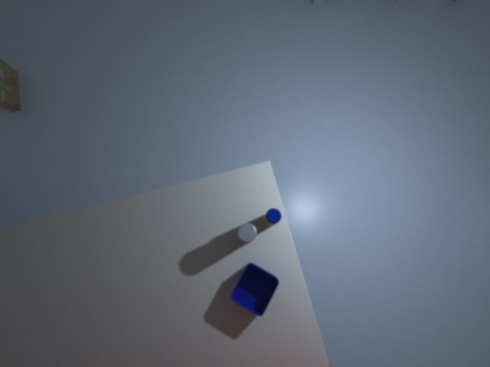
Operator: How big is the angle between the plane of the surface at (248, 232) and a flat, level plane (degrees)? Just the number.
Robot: 0
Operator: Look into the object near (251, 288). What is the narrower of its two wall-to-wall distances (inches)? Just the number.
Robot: 4.8
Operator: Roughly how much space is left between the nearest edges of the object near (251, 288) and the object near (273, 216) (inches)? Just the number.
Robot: 5.9
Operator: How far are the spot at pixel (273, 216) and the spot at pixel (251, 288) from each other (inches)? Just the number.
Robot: 11.5
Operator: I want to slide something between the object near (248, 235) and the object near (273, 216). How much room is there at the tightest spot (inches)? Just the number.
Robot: 1.9
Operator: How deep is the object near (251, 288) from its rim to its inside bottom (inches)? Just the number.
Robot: 2.4
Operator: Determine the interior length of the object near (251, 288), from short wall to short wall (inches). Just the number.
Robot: 5.4
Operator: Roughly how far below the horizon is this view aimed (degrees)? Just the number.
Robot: 77
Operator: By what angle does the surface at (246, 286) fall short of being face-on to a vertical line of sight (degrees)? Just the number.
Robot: 0
